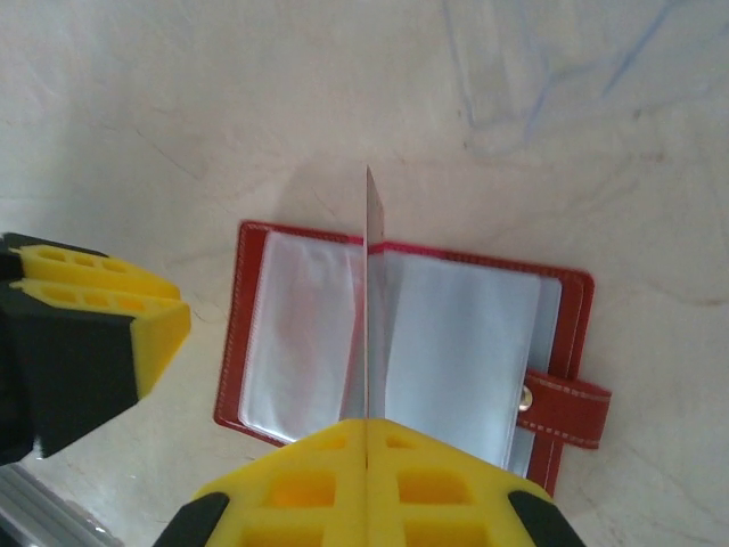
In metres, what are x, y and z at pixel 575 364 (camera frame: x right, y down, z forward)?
(0.082, 0.034, 0.169)

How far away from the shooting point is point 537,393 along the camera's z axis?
0.166 meters

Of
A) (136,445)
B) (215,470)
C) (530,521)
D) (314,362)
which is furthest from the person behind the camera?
(136,445)

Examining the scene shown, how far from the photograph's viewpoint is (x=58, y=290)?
159 millimetres

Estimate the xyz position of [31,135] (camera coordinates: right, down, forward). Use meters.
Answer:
(-0.216, -0.092, 0.292)

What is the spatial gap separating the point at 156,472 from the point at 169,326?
0.398 ft

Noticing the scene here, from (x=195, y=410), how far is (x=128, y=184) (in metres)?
0.136

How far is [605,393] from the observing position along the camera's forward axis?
0.162 metres

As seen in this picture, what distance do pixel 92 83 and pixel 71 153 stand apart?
45mm

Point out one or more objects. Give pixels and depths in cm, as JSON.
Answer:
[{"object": "card holder", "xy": [444, 331], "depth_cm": 17.8}]

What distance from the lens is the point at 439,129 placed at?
0.623 feet

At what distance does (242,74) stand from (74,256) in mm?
120

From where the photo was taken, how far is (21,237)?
0.613 ft

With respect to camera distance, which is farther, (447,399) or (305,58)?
(305,58)

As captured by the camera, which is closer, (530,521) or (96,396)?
(530,521)

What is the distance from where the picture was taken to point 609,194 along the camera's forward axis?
0.166 meters

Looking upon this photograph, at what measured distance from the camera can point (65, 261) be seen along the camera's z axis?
7.24 inches

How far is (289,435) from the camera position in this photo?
0.679 ft
